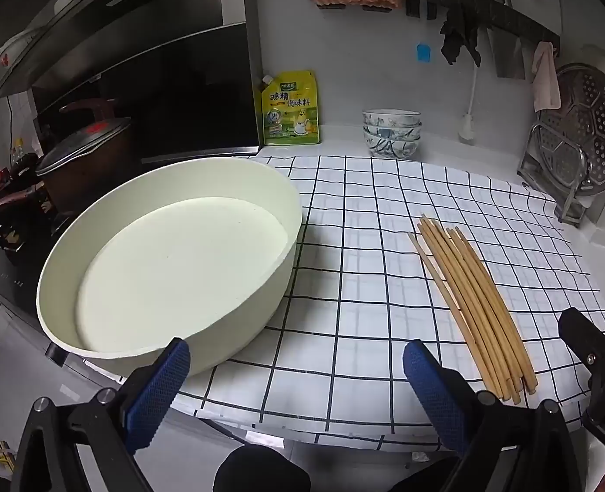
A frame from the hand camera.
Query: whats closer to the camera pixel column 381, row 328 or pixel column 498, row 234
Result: pixel column 381, row 328
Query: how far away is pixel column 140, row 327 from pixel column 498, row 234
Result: approximately 46.6 cm
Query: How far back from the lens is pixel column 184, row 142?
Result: approximately 56.6 cm
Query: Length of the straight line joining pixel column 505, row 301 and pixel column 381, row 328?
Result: approximately 15.9 cm
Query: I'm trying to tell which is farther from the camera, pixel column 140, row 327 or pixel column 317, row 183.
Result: pixel column 317, row 183
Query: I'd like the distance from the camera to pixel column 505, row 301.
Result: approximately 23.2 cm
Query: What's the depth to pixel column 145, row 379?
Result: approximately 7.1 cm
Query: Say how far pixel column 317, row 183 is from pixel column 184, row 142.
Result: approximately 37.2 cm
